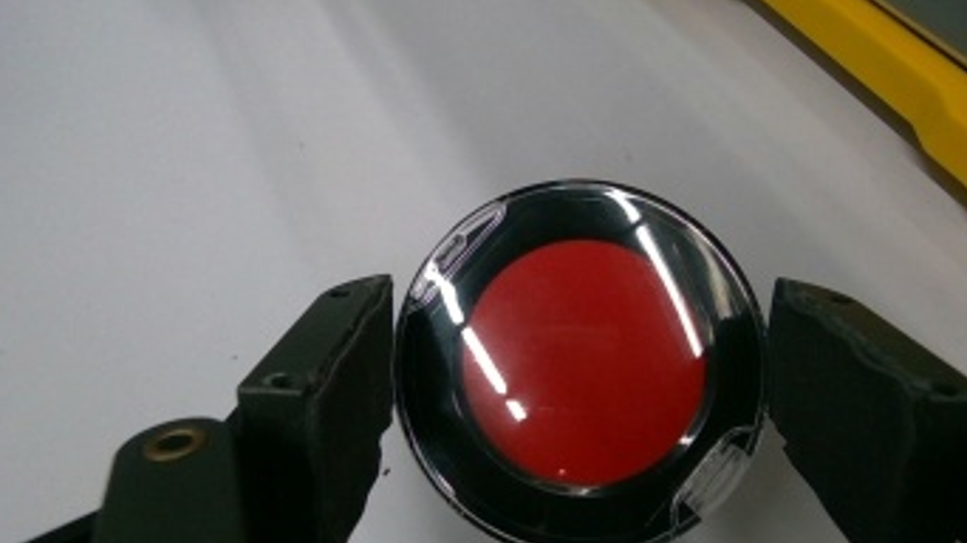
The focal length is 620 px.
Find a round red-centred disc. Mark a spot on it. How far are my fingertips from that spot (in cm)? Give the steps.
Where the fingertips would meet: at (567, 307), depth ≈ 11.2 cm
Round red-centred disc: at (581, 343), depth ≈ 8.5 cm
Forward = object depth − fingertip depth = 8.5 − 11.2 = -2.7 cm
Right of the fingertips ≈ 0.0 cm
Down from the fingertips ≈ 0.3 cm
Distance = √(forward² + right² + down²) = √((-2.7)² + 0.0² + 0.3²) = 2.7 cm
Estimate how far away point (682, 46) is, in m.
0.214
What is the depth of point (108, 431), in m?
0.155
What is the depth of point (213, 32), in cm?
23.0
